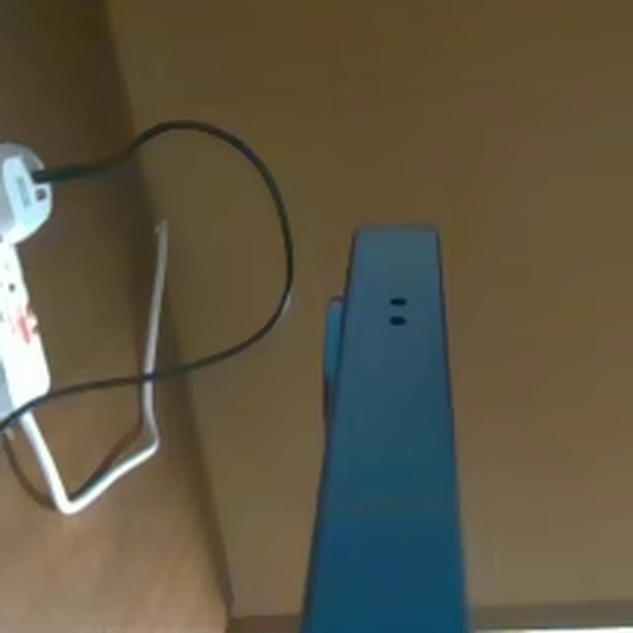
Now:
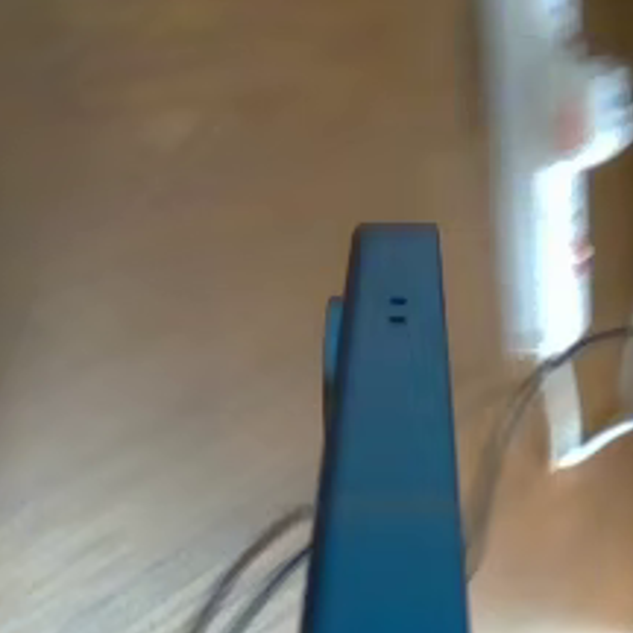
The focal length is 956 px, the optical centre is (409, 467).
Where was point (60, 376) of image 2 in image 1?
out of view
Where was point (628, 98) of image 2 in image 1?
[34, 179]
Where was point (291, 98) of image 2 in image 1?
out of view
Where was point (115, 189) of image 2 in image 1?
out of view
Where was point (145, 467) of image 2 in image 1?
out of view
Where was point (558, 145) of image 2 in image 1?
out of view
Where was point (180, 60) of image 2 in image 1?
out of view
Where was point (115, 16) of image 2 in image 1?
out of view
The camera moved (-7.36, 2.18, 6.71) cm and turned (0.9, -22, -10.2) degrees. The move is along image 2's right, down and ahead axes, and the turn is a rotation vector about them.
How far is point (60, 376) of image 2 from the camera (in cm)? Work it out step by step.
Match in image 1: out of view, so can't triangulate
Depth ≈ 24.7 cm
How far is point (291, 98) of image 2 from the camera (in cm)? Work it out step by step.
Match in image 1: out of view, so can't triangulate
Depth ≈ 33.2 cm
